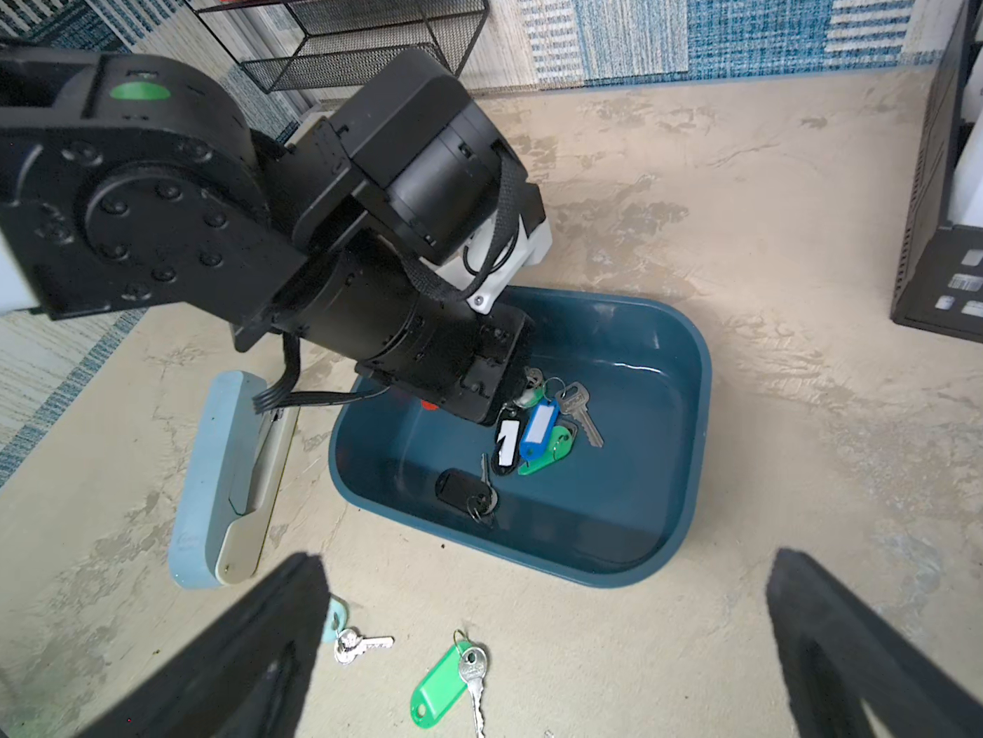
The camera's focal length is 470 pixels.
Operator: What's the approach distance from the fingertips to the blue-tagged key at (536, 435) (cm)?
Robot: 20.8 cm.
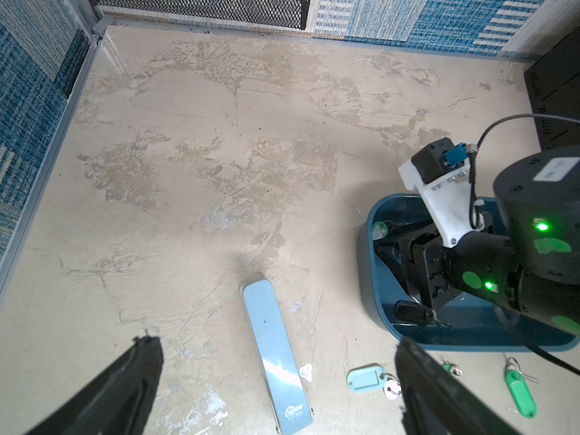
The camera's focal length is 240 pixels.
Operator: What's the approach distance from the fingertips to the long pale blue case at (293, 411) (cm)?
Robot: 6.4 cm.
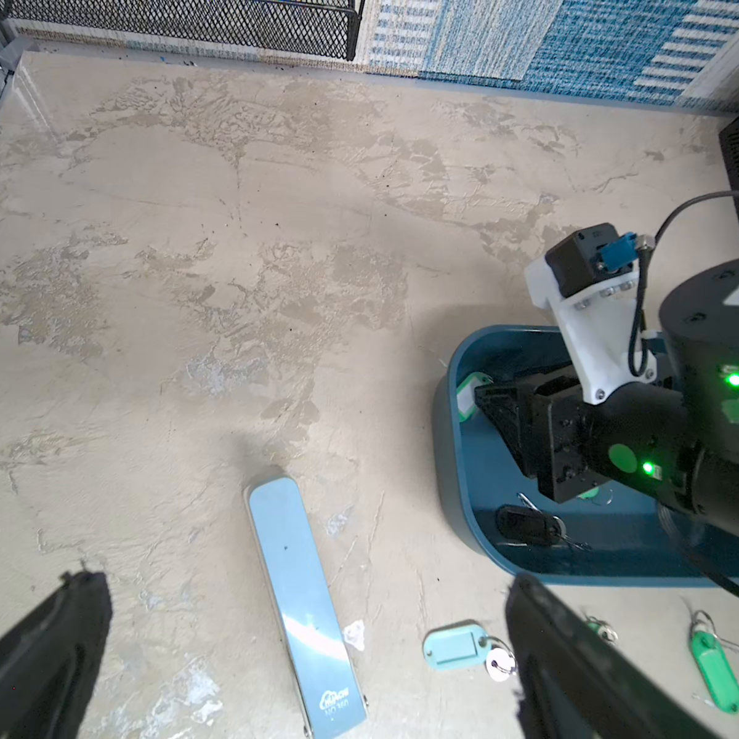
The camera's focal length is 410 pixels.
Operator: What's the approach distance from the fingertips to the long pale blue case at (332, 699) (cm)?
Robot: 6.5 cm.
